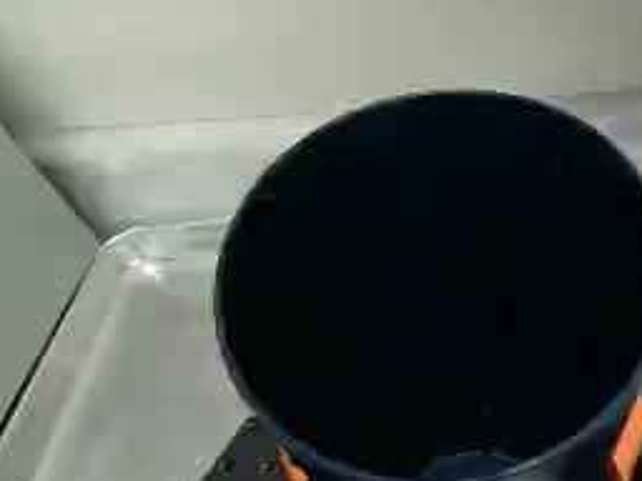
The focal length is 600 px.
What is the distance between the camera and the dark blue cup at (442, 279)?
16.0 cm.
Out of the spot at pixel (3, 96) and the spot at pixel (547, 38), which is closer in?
The spot at pixel (547, 38).
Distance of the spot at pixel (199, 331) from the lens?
47.5 cm.
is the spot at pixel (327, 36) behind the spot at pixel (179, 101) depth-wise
No.
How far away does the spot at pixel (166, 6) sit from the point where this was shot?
44.4 cm.
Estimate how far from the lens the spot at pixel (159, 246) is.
54.0 cm.
